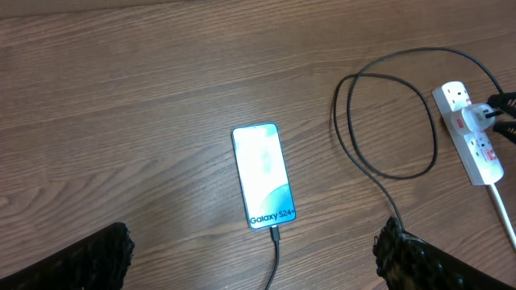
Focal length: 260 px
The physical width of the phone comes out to 74 mm.
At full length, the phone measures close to 158 mm.
